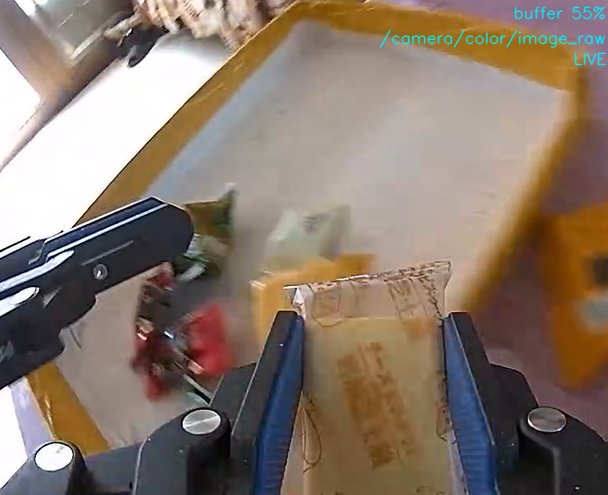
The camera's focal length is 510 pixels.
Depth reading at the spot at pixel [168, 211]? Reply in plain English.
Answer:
The camera is 180 millimeters from the spot at pixel [168, 211].
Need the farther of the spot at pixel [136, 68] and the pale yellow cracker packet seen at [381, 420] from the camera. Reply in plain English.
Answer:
The spot at pixel [136, 68], I'd say.
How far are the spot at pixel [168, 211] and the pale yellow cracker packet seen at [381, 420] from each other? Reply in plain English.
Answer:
Around 111 millimeters.
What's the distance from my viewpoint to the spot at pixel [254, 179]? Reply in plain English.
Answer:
Approximately 318 millimeters.
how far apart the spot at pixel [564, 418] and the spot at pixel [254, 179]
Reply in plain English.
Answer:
Around 265 millimeters.
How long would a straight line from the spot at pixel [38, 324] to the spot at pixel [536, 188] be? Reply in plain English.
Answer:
It's about 188 millimeters.
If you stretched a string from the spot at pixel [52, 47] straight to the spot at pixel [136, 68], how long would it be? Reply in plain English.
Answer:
Looks like 618 millimeters.
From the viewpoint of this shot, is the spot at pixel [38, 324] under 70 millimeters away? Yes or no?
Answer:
No.
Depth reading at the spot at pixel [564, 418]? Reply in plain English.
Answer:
Depth: 74 millimeters.
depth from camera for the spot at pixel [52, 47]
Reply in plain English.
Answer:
Roughly 2549 millimeters from the viewpoint.
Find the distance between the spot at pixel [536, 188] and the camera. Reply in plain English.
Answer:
193 millimeters from the camera.
